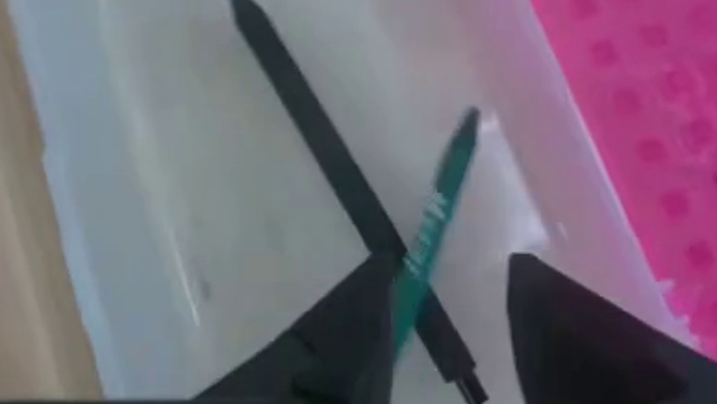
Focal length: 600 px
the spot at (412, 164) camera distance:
18.5 cm.
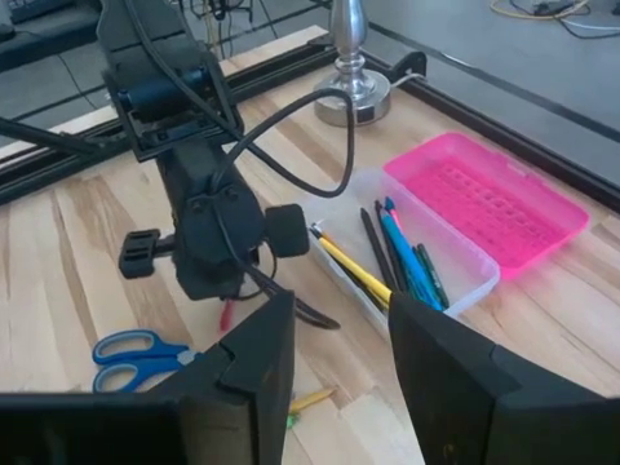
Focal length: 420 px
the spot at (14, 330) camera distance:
48.3 cm.
